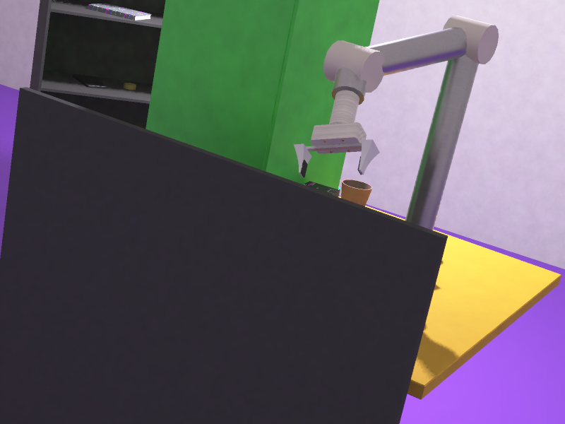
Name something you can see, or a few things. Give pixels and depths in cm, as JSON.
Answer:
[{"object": "cup", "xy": [356, 191], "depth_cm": 267.3}]

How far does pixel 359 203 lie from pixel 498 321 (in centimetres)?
64.6

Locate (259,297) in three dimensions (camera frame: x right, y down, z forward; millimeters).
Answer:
(-41, 154, 1768)

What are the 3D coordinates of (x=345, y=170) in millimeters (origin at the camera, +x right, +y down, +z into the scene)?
(353, -233, 5546)

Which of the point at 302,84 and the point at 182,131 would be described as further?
the point at 182,131

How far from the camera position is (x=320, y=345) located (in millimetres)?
1719

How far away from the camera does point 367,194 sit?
269.0cm

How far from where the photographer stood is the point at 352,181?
2.75 m

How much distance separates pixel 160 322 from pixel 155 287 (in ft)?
0.23

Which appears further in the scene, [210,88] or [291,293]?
[210,88]

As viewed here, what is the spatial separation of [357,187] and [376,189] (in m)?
2.75

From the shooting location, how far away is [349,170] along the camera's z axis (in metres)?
5.53

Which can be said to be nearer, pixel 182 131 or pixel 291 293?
pixel 291 293

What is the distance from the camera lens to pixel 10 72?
21.365 feet

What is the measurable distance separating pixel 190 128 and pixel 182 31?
0.21 m

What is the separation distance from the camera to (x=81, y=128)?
1.92 meters

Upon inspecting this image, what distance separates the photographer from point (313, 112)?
2.09m

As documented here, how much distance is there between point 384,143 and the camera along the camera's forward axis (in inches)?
212.94
